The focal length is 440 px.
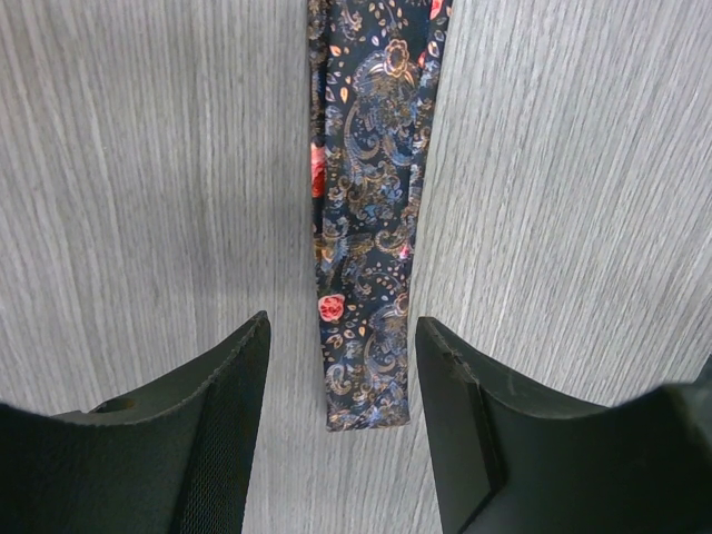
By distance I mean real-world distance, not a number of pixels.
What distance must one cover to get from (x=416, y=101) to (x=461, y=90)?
0.017 m

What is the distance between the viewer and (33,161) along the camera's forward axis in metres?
0.148

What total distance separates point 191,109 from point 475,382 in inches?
4.82

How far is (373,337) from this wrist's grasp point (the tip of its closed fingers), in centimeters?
2.5

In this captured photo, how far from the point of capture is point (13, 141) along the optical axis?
0.145 m

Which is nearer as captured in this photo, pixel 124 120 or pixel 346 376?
pixel 124 120

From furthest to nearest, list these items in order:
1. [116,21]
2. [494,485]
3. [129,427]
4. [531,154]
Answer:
[531,154] → [116,21] → [494,485] → [129,427]

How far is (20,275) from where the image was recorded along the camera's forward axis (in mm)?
167

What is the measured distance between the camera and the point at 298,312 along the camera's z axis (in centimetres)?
18.0

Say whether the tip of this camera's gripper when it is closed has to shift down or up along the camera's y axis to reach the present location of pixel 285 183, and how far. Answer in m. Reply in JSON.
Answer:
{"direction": "up", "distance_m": 0.049}

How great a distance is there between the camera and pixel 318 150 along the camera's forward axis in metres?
0.143

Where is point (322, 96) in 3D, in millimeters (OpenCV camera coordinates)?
(-11, -54, 137)

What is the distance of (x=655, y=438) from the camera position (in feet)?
0.131

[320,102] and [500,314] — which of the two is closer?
[320,102]

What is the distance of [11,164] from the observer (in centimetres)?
14.8

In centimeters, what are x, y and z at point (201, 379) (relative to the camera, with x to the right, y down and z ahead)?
(-3.2, 2.2, 8.8)

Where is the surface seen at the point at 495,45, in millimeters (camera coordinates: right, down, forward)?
(45, -72, 139)

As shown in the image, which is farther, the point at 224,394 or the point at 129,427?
the point at 224,394

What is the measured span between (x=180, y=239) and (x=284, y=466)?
0.128 meters

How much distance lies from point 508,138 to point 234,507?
0.140 metres

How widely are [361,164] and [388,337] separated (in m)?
0.069

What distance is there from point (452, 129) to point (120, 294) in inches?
5.56

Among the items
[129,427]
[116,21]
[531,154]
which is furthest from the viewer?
[531,154]

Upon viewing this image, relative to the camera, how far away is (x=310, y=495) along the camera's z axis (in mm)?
230

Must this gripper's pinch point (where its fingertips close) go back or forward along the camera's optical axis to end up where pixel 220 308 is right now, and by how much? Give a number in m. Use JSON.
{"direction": "forward", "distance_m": 0.028}

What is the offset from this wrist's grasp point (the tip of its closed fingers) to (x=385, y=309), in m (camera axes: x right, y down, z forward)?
(0.014, -0.003, 0.017)

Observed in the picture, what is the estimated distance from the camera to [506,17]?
0.446 feet
